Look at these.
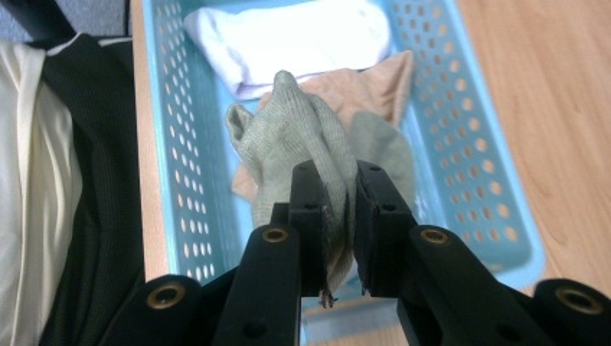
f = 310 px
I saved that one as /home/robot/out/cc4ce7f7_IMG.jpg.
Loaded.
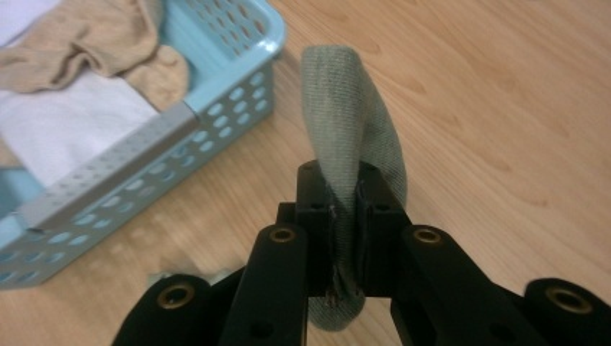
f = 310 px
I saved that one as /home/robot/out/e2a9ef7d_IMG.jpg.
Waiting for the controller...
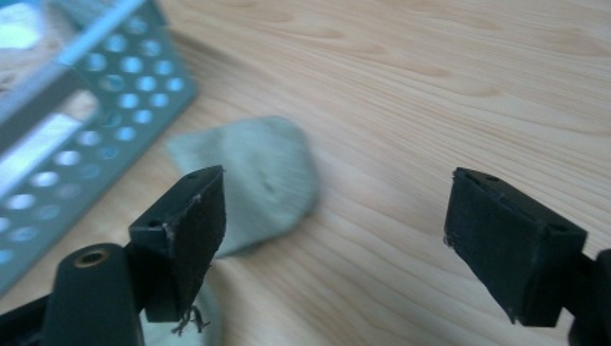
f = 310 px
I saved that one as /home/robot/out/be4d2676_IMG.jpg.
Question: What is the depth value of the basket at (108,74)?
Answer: 15.9 cm

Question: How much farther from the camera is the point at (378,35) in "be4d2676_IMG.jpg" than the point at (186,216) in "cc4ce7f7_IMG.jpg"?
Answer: 4.5 cm

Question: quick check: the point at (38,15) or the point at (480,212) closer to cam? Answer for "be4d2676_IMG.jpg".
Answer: The point at (480,212)

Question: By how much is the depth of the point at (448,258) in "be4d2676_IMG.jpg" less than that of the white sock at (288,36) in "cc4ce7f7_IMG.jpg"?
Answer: 12.4 cm

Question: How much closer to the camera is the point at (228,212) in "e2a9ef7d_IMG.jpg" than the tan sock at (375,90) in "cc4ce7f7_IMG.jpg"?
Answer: 6.5 cm

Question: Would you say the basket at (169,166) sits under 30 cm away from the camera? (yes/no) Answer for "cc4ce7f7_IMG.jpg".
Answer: Yes

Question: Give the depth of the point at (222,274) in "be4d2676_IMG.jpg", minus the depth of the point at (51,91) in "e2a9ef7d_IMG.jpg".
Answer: -4.0 cm

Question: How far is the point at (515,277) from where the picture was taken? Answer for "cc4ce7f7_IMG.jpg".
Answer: 17.7 cm

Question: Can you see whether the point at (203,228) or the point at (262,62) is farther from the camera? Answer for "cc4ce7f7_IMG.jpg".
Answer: The point at (262,62)

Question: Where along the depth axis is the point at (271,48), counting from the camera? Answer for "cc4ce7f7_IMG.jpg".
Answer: 27.6 cm

